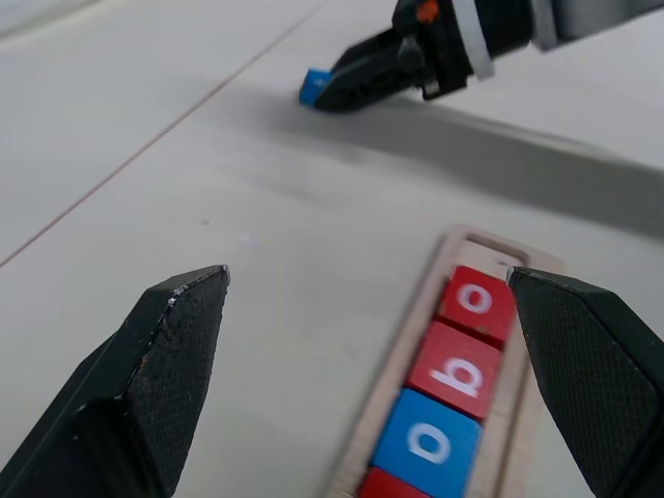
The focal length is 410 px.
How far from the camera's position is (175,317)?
0.07 m

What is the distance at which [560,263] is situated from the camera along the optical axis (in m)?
0.20

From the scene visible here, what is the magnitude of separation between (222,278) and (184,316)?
2.5 centimetres

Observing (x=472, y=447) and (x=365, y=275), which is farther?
(x=365, y=275)

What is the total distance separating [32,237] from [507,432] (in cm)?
22.8

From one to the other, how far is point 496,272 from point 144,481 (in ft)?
0.58

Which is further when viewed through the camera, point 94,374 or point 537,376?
point 537,376

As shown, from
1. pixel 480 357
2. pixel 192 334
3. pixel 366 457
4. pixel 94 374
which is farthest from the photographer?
pixel 480 357

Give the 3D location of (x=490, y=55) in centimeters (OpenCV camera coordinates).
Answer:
(8.5, -10.5, 21.7)

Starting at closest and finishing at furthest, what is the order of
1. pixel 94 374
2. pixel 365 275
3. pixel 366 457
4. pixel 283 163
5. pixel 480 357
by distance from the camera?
pixel 94 374, pixel 366 457, pixel 480 357, pixel 365 275, pixel 283 163

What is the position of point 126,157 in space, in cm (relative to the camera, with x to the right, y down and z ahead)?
(-11.7, -5.3, 23.2)

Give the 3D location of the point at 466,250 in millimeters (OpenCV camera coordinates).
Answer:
(69, 0, 207)

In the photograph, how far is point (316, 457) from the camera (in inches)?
5.77

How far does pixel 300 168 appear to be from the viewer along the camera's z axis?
0.24 metres

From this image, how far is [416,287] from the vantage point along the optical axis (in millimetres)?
196

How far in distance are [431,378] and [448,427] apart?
19mm

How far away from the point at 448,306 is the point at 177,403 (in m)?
0.14

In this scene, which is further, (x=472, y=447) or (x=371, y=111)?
(x=371, y=111)

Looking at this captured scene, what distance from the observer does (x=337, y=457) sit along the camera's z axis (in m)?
0.15

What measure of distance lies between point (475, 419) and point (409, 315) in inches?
2.01

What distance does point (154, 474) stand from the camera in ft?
0.21

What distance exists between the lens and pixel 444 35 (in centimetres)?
21.6

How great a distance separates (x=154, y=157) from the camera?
239 mm
